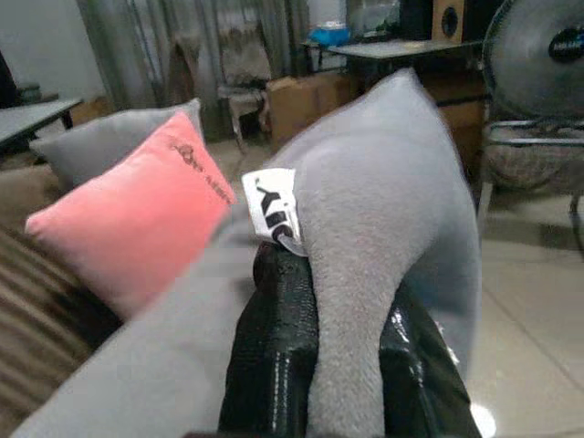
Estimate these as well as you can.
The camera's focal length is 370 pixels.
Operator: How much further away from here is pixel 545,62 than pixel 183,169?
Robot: 49.4 centimeters
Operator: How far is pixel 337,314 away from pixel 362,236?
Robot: 1.5 centimeters
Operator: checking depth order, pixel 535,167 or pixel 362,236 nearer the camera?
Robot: pixel 362,236
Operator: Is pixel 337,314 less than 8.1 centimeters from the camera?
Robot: yes
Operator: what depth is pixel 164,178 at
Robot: 56.2 centimeters
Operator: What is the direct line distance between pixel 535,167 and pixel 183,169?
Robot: 105.1 centimeters
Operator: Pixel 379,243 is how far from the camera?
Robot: 6.7 centimeters
